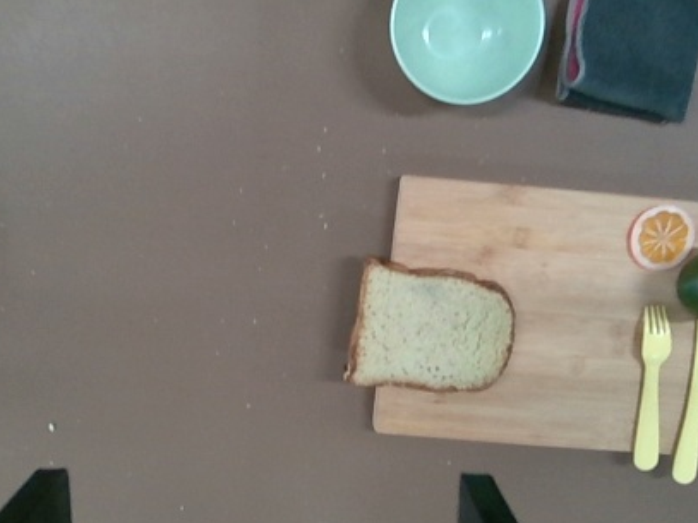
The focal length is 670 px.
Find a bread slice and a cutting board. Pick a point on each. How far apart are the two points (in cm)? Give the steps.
Bread slice: at (434, 330), depth: about 57.9 cm
Cutting board: at (553, 244), depth: about 58.5 cm
Gap in the image plane: about 12.9 cm
Depth gap = 58.5 - 57.9 = 0.6 cm
Total distance = sqrt(gap in the image plane^2 + depth gap^2) = sqrt(12.9^2 + 0.6^2) = 12.9 cm
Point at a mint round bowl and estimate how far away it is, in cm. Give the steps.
Pixel: (469, 18)
Edge pixels: (390, 23), (544, 23)
Size in pixels = 544 - 390 = 154 px
Actual size: about 11.9 cm
Depth = focal length * actual size / size in pixels = 670 * 11.9 / 154 = 51.8 cm
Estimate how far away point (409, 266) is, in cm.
58.8
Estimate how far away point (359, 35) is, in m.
0.565
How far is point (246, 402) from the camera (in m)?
0.626
